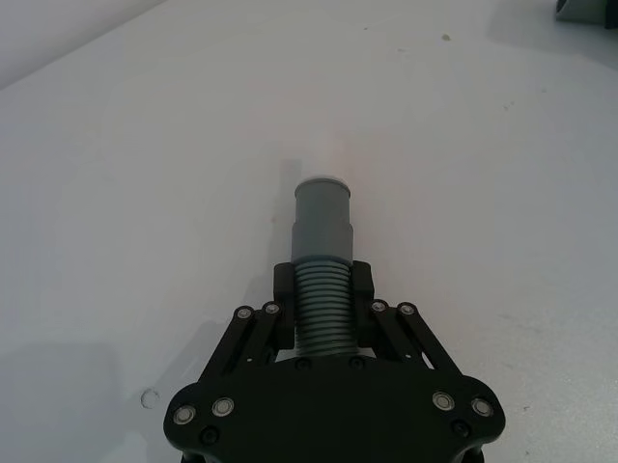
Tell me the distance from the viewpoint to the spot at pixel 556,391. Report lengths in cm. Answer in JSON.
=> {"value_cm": 15.4}
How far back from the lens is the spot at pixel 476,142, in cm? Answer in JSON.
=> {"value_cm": 21.9}
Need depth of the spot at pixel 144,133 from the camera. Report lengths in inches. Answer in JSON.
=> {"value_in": 9.1}
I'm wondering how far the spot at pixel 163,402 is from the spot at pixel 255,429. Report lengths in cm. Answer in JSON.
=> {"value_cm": 7.5}
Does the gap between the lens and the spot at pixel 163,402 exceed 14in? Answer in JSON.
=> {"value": false}
